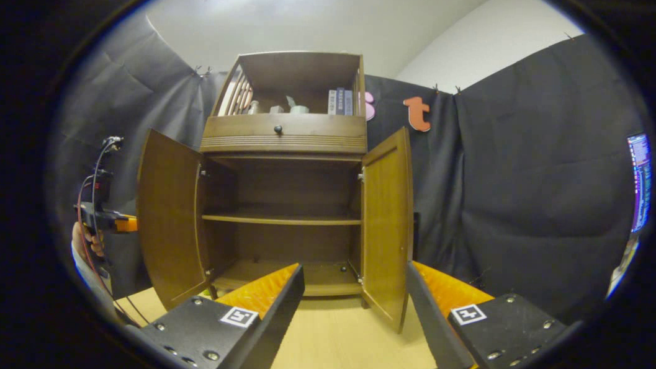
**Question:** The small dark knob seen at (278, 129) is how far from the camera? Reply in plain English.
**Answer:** Roughly 56.7 centimeters from the viewpoint.

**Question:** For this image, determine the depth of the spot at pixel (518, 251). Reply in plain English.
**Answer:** About 55.5 centimeters from the camera.

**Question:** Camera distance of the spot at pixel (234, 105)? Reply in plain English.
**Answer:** I'd estimate 76.4 centimeters.

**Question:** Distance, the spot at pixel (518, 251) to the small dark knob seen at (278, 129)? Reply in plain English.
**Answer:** Close to 116.1 centimeters.

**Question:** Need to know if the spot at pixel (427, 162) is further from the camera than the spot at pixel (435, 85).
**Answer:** no

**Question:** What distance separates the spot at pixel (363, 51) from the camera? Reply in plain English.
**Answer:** Looks like 199.0 centimeters.

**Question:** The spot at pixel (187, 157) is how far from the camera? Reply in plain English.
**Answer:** That's 47.2 centimeters.

